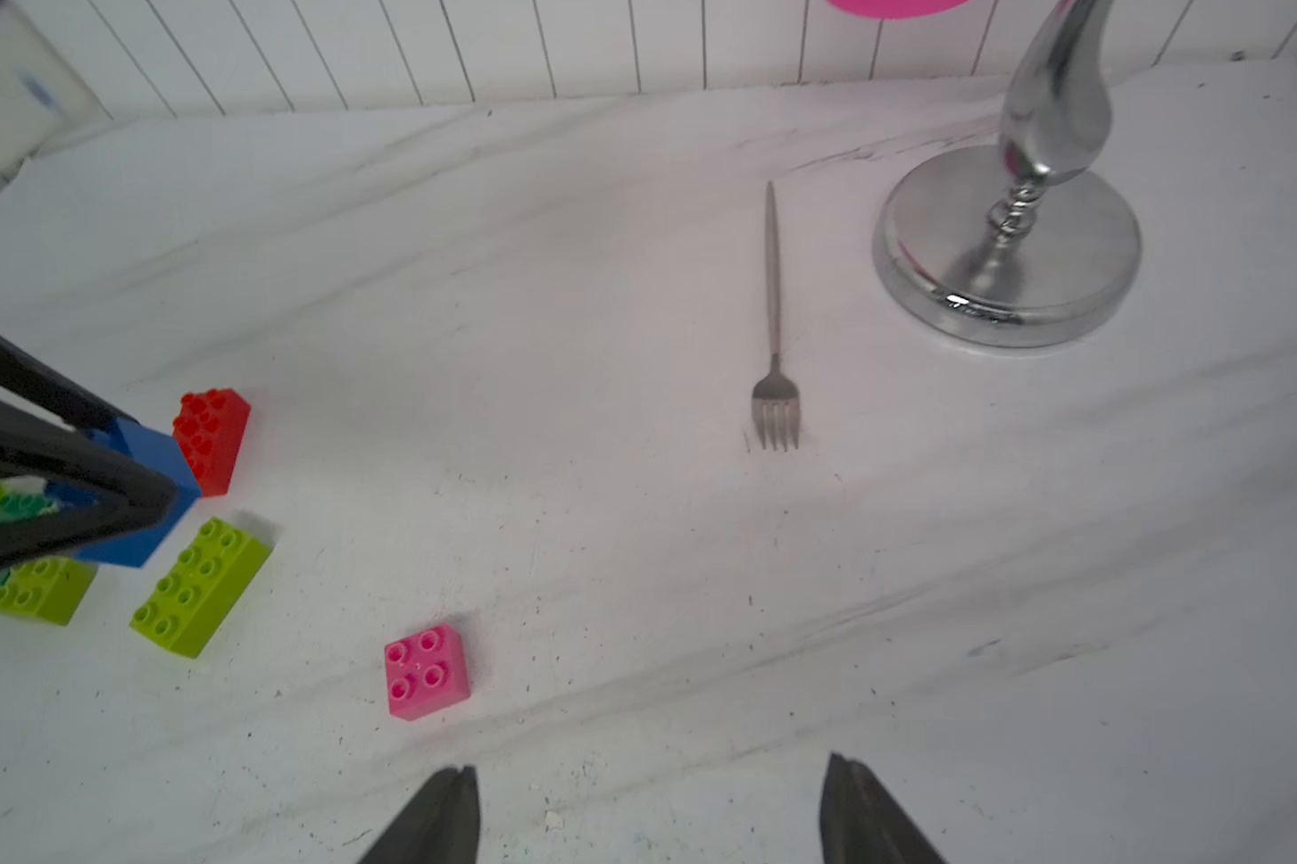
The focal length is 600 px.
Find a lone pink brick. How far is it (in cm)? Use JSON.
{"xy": [426, 671], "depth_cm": 28.0}
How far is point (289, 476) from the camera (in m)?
0.374
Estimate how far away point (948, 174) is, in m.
0.397
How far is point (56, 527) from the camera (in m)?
0.169
